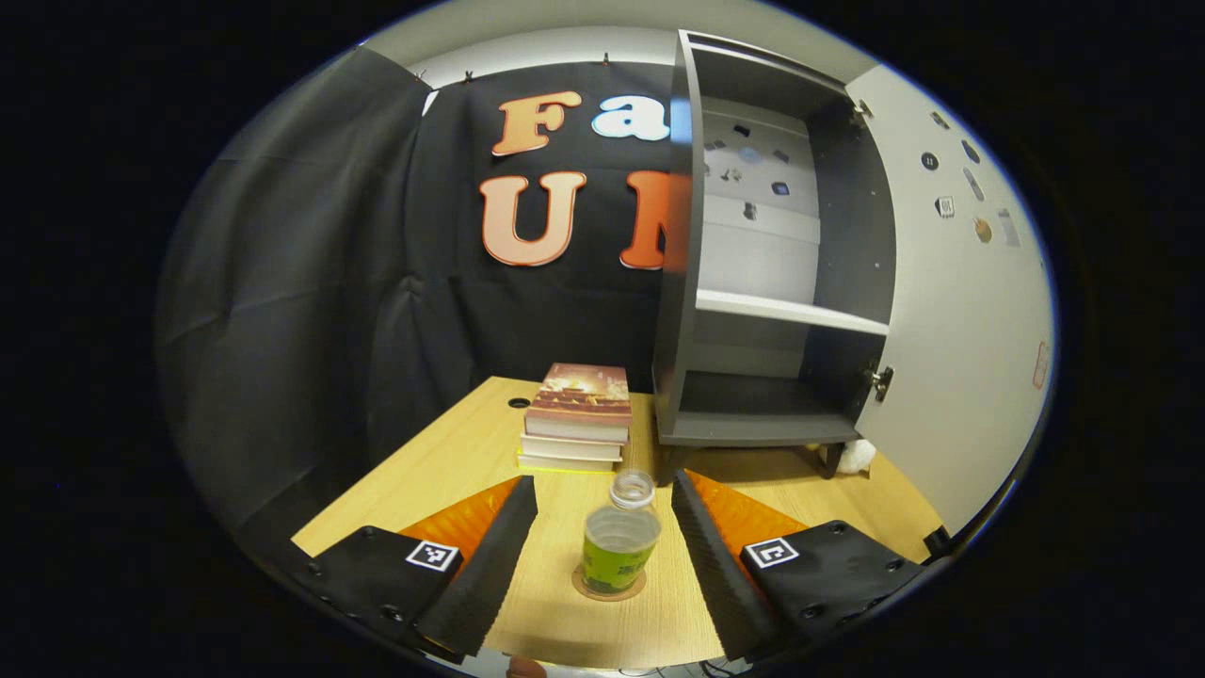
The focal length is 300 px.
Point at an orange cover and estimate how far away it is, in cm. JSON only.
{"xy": [584, 389], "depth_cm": 59.1}
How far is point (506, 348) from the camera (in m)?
0.940
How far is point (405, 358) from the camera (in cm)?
82.3
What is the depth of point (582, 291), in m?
0.854
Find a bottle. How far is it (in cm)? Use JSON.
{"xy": [621, 524], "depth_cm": 20.5}
